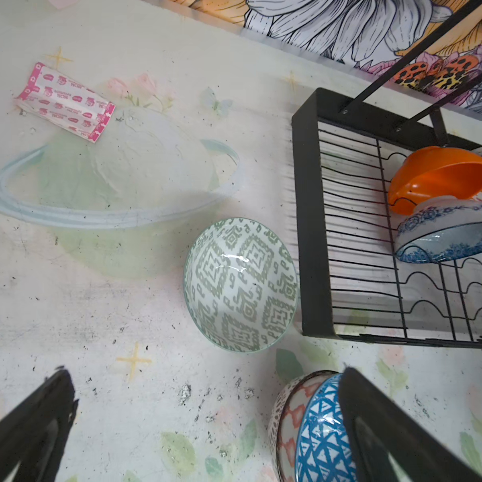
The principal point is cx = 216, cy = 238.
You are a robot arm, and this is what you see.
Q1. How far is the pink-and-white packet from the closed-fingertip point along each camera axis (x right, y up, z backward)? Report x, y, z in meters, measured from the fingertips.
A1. [-0.166, 0.189, -0.204]

